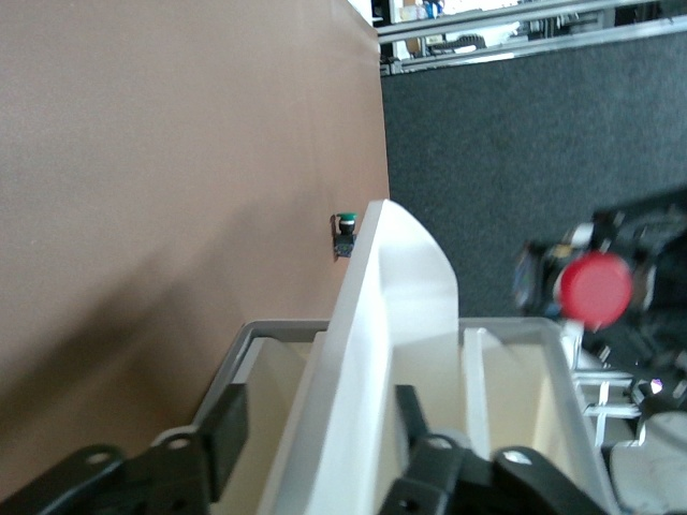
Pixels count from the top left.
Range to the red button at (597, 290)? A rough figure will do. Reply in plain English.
The camera sees the red button at (597, 290) at a depth of 312 mm.
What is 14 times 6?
14 times 6 is 84.
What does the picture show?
A robot's black gripper is over an open bin with white panels, beside a brown surface, with a dark carpeted floor and some blurry equipment beyond.
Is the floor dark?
Yes, it's dark grey.
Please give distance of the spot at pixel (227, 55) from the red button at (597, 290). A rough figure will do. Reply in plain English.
The direct distance between the spot at pixel (227, 55) and the red button at (597, 290) works out to 394 mm.
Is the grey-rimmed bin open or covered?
The bin is open at the top.
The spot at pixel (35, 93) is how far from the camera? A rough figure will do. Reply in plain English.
Looking through the camera, the spot at pixel (35, 93) is about 216 mm away.
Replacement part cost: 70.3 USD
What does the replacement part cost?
70.3 USD
